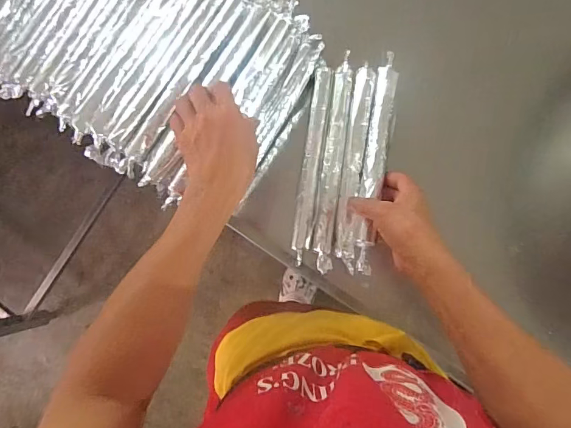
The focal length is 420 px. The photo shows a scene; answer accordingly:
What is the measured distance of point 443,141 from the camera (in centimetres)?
89.3

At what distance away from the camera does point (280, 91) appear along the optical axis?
1.880 ft

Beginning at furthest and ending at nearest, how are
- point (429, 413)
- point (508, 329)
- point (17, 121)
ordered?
point (17, 121), point (508, 329), point (429, 413)

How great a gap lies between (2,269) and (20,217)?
0.629ft

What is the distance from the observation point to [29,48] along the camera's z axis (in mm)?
548

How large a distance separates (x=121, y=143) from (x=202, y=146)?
0.481 ft

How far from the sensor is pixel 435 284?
1.436 ft

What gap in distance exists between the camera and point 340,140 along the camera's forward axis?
22.85 inches

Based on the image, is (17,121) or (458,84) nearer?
(458,84)

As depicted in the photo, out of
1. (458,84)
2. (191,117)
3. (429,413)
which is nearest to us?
(429,413)

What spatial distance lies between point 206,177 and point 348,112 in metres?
0.242

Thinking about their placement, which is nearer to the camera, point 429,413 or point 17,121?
point 429,413

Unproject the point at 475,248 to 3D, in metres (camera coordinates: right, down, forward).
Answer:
(0.378, 0.068, 0.872)

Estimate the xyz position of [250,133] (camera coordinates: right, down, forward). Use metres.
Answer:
(-0.039, -0.090, 0.469)

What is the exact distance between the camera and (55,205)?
4.790 feet

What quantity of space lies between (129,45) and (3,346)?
1279 mm

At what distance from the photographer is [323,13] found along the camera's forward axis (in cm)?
88.1

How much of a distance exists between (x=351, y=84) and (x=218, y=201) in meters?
0.273

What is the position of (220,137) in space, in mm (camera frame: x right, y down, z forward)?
(-71, -83, 451)

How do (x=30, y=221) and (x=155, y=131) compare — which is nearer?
(x=155, y=131)

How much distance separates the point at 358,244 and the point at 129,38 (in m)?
0.405

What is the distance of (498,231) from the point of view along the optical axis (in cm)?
83.5

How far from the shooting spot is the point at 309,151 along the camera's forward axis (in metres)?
0.583
